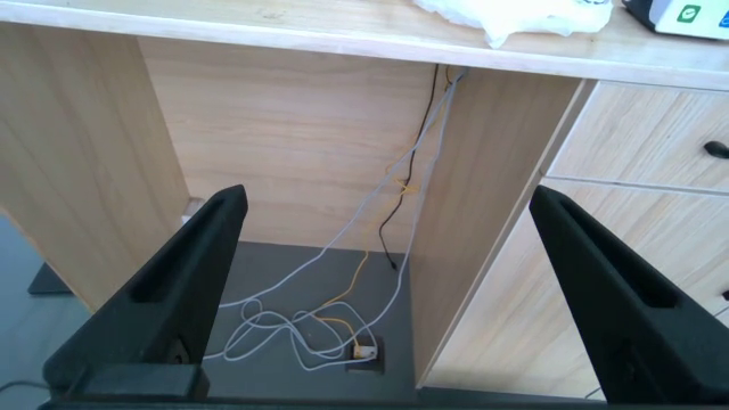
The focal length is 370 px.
### Does the camera see the point at [276, 368] from a shorter distance than the point at [538, 117]?
No.

### Could you tell me how far apart the point at [276, 368] and the point at [548, 105] really are, in meters? A rough figure will do. Just the number.
0.99

### I want to know how far the point at [38, 111] is from the camera. Use meters. A rough figure will do. Just the number.
0.66

### what is distance of the point at [355, 292] to the camera
Use meters. A rough figure will do. Just the number.
1.29

### Is it the case that the point at [299, 150] is closer to the camera than the point at [580, 55]?
No.

### Say the depth of the point at [548, 105]. Use meters. A rough figure will do. Just the number.
0.49

### How long would a straight line from the point at [299, 150] to the point at [538, 117] be, in meters? A rough figure will do. Just the number.
0.72

